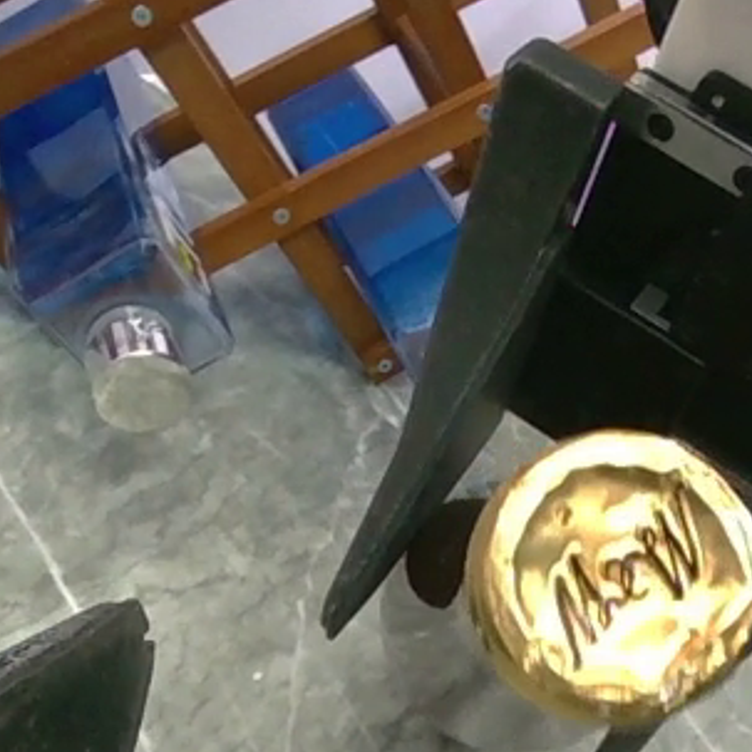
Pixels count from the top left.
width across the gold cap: 3.0 centimeters
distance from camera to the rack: 43.6 centimeters
